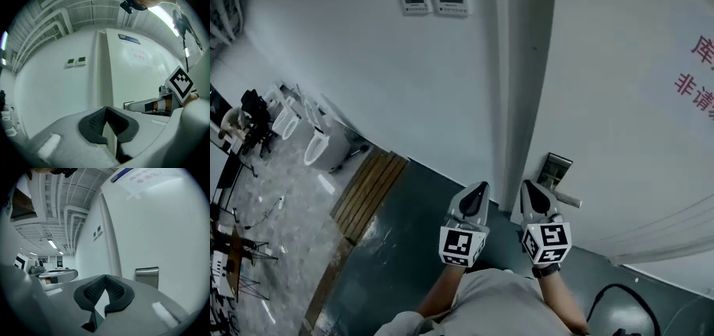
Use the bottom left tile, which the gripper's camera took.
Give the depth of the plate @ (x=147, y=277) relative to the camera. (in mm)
111 mm
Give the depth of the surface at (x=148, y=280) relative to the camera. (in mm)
108 mm
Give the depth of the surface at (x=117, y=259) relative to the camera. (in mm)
279 mm
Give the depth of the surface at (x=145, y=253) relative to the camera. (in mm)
126 mm
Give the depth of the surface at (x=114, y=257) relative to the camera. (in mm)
296 mm
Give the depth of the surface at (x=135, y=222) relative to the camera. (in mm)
146 mm
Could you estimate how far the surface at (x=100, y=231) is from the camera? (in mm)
447 mm
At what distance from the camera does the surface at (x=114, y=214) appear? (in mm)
216 mm
